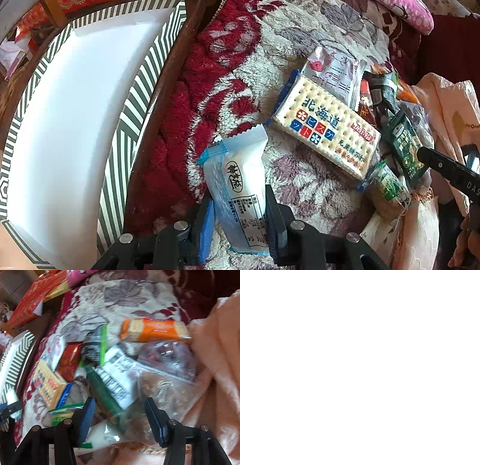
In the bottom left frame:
distance between the orange cracker pack at x=153, y=330 and the green packet at x=106, y=397: 12cm
3D dist the surface at x=110, y=311 to the surface at x=70, y=346: 13cm
spatial distance the surface at x=76, y=276 to the surface at x=201, y=365: 48cm
